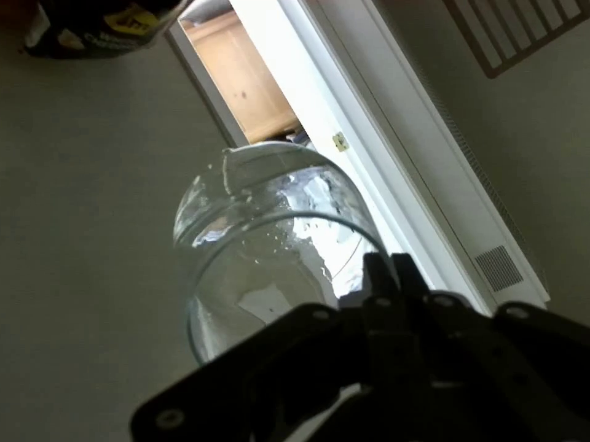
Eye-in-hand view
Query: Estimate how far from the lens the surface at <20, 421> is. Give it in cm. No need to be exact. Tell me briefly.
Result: The z-distance from the camera to the surface at <20, 421> is 29 cm.
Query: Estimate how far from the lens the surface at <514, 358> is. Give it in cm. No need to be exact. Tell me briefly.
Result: The z-distance from the camera to the surface at <514, 358> is 9 cm.
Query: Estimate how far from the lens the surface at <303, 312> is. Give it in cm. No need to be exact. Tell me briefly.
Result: The z-distance from the camera to the surface at <303, 312> is 12 cm.
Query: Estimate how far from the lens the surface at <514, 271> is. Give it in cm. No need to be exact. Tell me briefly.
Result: The z-distance from the camera to the surface at <514, 271> is 122 cm.
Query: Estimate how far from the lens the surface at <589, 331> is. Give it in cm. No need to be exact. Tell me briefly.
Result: The z-distance from the camera to the surface at <589, 331> is 11 cm.
